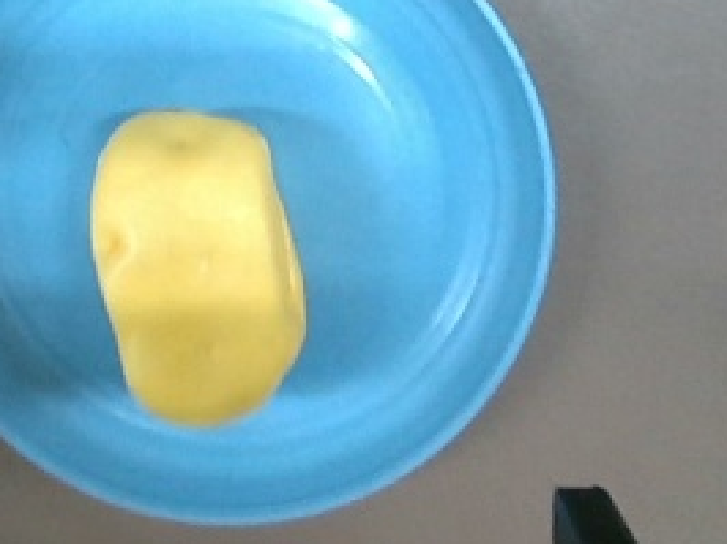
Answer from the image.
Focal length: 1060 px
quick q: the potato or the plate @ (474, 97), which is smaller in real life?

The potato.

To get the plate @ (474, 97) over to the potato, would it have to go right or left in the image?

Left.

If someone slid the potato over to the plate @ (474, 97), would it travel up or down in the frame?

Up.

